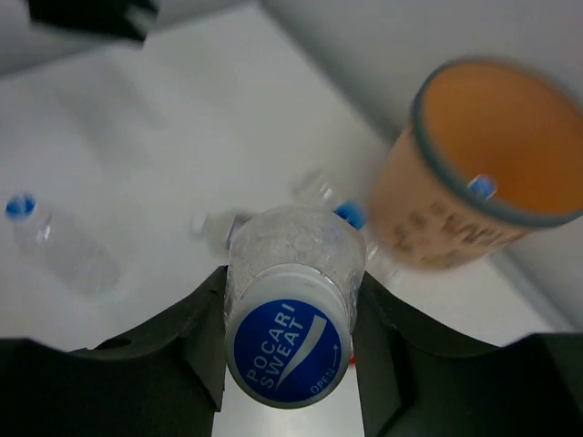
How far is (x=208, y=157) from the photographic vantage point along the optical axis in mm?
627

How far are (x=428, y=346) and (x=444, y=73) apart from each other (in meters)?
0.458

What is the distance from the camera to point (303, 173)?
0.642 m

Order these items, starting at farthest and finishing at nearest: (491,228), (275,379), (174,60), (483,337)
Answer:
1. (174,60)
2. (483,337)
3. (491,228)
4. (275,379)

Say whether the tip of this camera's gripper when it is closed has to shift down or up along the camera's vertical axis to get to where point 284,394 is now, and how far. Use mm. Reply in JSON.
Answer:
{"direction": "down", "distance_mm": 31}

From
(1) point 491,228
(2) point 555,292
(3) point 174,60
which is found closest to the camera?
(1) point 491,228

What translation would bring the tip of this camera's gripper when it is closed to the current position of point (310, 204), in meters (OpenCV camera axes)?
(0.023, -0.053, 0.469)

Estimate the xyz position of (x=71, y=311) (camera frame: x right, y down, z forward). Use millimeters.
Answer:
(-313, 123, 490)

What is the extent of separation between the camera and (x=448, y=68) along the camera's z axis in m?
0.447

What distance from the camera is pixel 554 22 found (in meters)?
0.446

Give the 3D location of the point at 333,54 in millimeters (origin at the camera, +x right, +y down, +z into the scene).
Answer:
(79, -373, 788)

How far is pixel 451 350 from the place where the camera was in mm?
65

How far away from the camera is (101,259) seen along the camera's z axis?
0.526 m

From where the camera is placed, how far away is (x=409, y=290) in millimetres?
577

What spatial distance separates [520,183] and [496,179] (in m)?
0.042

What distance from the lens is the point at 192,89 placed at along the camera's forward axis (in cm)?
68.8

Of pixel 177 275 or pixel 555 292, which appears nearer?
pixel 177 275

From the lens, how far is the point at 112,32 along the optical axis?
316mm

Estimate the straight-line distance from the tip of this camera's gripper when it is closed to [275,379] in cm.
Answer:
4.8

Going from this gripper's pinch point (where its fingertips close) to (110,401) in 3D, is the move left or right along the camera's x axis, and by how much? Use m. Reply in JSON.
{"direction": "left", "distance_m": 0.024}

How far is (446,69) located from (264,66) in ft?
1.362

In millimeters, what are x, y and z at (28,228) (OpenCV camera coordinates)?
(-256, 5, 337)

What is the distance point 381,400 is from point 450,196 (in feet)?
1.143

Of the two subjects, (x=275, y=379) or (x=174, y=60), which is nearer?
(x=275, y=379)

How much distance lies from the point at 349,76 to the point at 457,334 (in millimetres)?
784

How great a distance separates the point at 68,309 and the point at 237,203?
28.5 cm

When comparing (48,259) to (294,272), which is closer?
(294,272)
